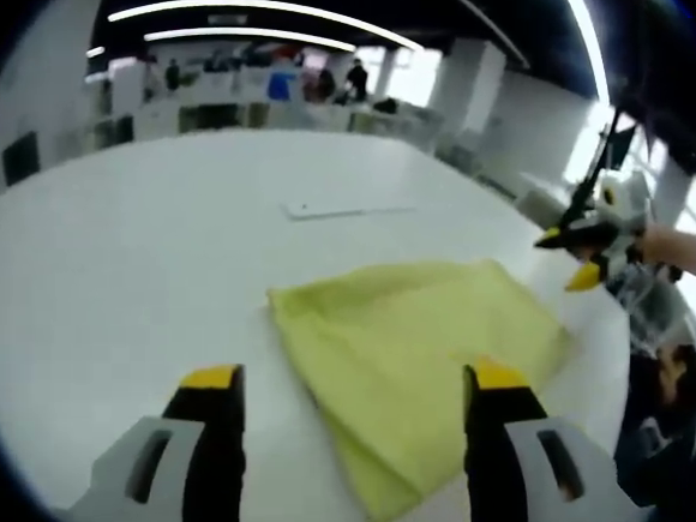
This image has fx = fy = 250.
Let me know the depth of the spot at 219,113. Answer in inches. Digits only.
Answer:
90.0
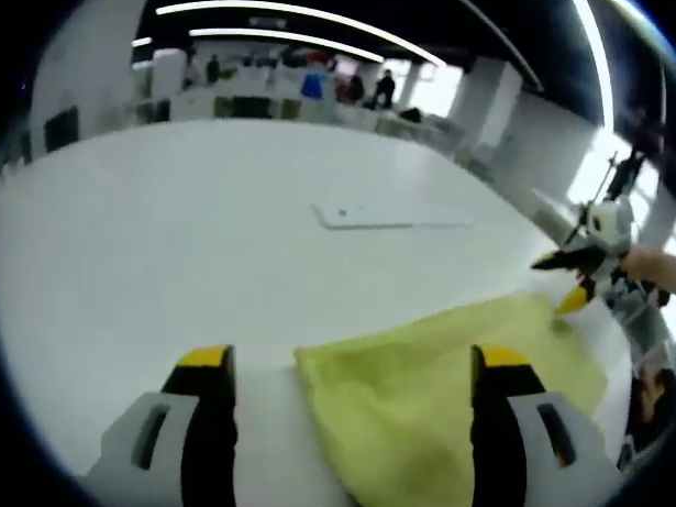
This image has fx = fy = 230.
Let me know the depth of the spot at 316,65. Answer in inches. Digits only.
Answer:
204.7
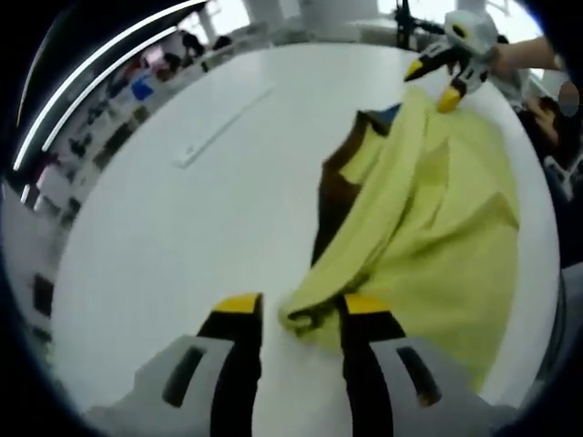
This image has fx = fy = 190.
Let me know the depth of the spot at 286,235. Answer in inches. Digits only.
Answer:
6.6
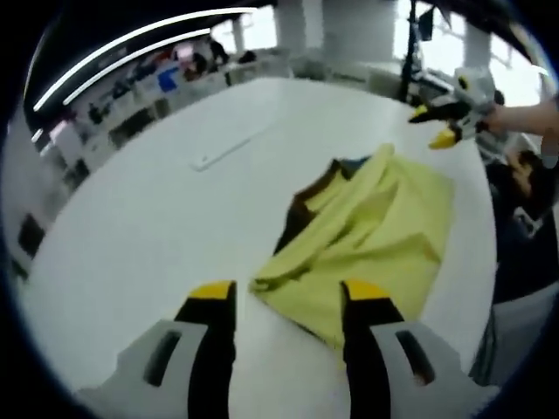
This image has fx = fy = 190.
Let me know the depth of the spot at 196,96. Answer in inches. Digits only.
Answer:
66.1
